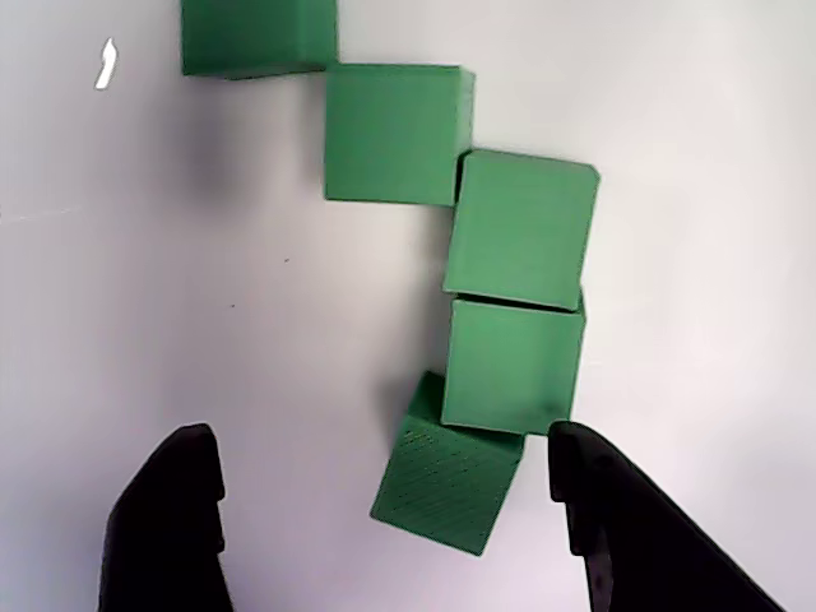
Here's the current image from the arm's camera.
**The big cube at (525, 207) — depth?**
The depth is 11 centimeters.

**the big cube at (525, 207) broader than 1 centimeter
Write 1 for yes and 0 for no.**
1

